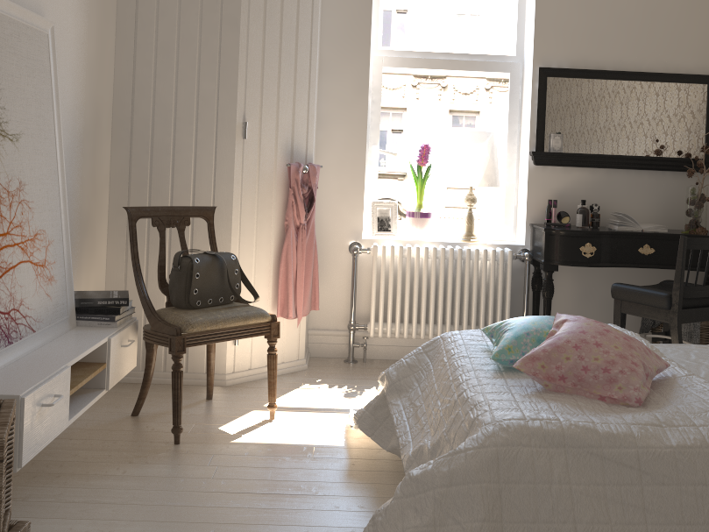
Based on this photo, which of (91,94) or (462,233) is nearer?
(91,94)

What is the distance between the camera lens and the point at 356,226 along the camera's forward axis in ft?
14.7

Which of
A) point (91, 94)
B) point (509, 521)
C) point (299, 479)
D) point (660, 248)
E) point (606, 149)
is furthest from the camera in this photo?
point (606, 149)

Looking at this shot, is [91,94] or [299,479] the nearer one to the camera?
[299,479]

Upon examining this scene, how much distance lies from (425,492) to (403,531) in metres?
0.10

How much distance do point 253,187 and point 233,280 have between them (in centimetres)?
67

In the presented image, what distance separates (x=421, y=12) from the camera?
4.61 meters

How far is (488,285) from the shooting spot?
4.45 meters

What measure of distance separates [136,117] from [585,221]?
8.09ft

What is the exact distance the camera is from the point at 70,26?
3.15 m

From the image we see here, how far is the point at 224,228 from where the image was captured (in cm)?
384

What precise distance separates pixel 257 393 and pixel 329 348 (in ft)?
2.71

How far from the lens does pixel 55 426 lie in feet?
7.99

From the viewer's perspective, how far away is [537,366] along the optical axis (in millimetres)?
2178

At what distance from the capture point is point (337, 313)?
455 cm

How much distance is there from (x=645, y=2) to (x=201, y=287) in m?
3.03

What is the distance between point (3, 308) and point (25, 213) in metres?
0.36

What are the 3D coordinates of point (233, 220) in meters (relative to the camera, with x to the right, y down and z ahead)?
(-0.60, -0.23, 3.85)

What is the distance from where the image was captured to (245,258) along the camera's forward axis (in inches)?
155

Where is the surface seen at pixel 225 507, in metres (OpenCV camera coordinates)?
(-0.41, 0.76, 2.58)

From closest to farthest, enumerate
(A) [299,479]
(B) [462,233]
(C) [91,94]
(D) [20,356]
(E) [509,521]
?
(E) [509,521] < (D) [20,356] < (A) [299,479] < (C) [91,94] < (B) [462,233]

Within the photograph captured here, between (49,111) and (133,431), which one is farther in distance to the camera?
(133,431)

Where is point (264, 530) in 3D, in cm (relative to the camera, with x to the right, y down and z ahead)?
(-27, 79, 244)
